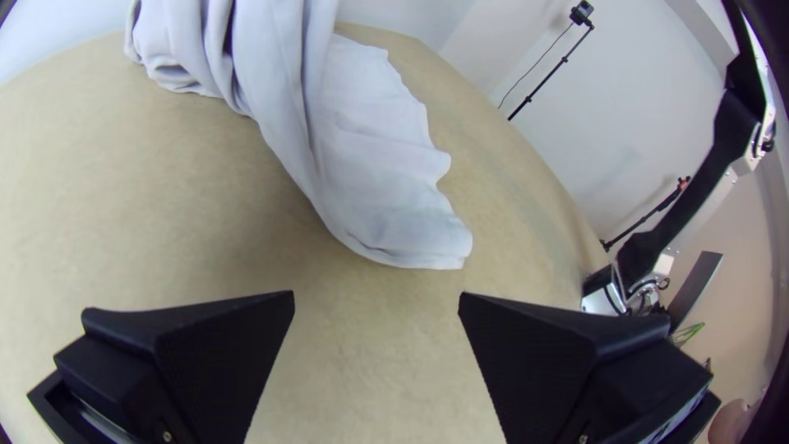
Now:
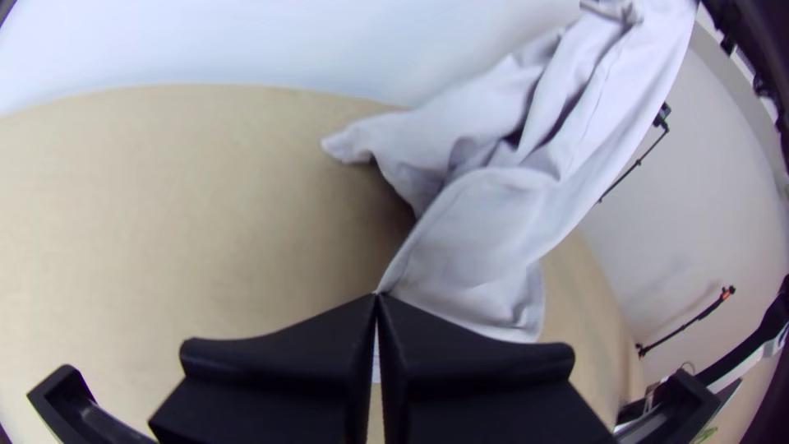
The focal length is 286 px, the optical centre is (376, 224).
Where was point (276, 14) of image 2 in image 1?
out of view
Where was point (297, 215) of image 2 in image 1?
[158, 93]
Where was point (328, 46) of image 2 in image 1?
out of view
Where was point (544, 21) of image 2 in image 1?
out of view
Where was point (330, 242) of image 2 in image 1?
[185, 106]
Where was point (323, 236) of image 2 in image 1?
[179, 103]
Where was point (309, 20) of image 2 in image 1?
out of view
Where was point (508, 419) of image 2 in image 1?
on the gripper
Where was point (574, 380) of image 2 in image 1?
[511, 236]
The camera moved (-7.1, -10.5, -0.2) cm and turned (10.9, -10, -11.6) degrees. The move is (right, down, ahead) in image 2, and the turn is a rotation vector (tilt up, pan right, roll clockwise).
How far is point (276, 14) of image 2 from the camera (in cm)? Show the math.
Match in image 1: out of view, so can't triangulate
Estimated depth ≈ 25.8 cm
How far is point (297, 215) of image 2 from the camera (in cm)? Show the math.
Match in image 1: (158, 93)
Lens distortion: too large to triangulate
Estimated depth ≈ 23.4 cm
